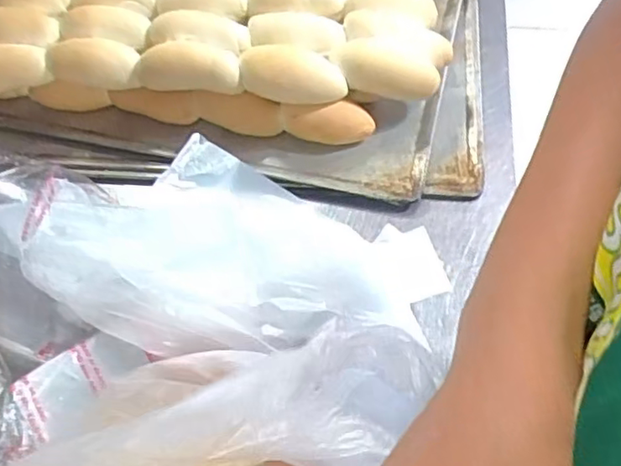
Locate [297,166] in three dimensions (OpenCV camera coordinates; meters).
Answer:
(-0.011, -0.057, 0.532)

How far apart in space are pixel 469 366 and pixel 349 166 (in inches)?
12.84

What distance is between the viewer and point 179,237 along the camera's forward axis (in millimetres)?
458

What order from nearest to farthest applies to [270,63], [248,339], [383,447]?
[383,447]
[248,339]
[270,63]

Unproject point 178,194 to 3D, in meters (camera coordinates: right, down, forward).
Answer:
(-0.104, -0.030, 0.488)

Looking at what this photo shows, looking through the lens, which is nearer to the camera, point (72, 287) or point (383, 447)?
point (383, 447)

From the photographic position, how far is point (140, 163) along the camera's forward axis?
1.806 feet

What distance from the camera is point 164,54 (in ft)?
1.69

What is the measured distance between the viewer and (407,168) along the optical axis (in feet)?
1.72

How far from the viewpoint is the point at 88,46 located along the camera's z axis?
52.6 centimetres

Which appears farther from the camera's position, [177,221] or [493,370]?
[177,221]

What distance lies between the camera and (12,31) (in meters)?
0.53

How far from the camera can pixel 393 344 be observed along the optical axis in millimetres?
261

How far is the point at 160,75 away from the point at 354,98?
167 mm

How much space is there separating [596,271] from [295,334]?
248mm

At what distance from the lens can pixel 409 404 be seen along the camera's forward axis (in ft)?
0.88

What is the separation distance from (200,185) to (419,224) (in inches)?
7.09

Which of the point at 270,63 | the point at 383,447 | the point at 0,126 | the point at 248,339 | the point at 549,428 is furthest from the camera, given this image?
the point at 0,126

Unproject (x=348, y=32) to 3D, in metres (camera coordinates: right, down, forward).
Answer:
(0.032, -0.170, 0.523)

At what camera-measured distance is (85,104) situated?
56.5cm

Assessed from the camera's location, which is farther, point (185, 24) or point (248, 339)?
point (185, 24)

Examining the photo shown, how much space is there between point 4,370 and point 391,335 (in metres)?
0.29

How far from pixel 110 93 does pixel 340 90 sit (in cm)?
20.6
